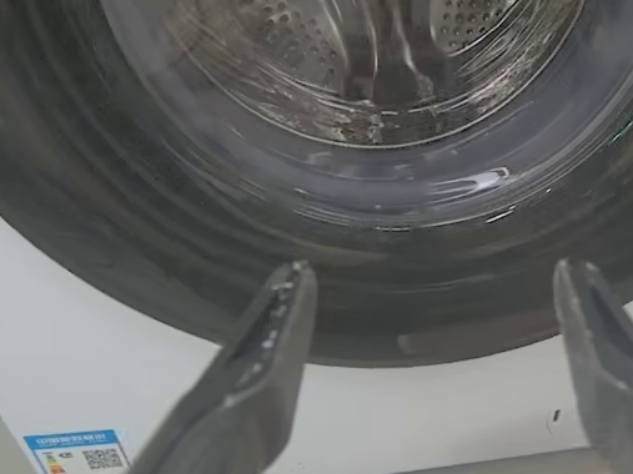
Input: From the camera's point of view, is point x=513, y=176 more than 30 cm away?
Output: Yes
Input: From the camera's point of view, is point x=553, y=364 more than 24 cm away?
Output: Yes
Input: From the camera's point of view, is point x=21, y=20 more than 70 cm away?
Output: No
